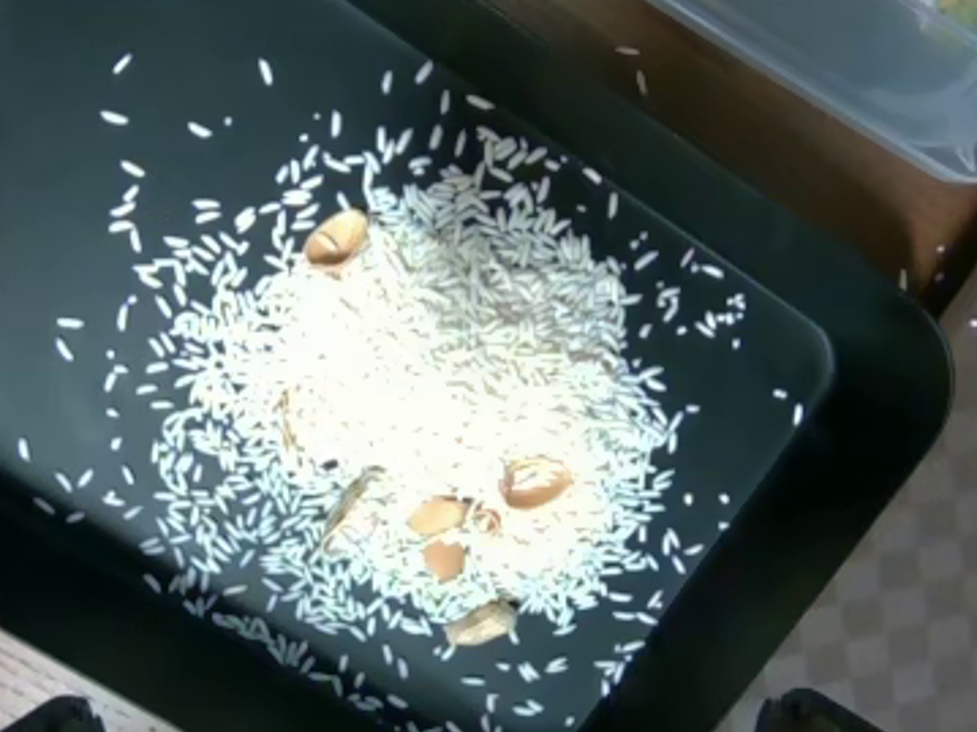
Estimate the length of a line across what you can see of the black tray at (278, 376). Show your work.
Physical span ≈ 18.8 cm
Endpoints: (107, 683), (484, 12)
Span in the image = sqrt((484 - 107)^2 + (683 - 12)^2) = 770 px
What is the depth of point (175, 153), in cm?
23.1
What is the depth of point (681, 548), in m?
0.256
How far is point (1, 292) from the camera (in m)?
0.238
